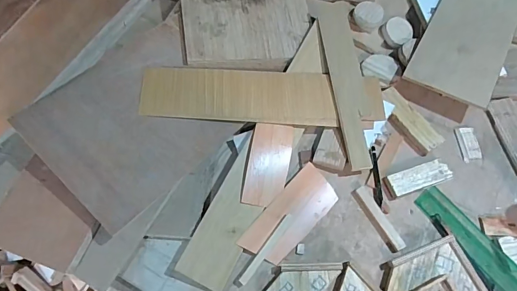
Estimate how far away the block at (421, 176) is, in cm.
65.4
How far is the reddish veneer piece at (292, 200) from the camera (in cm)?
63.5
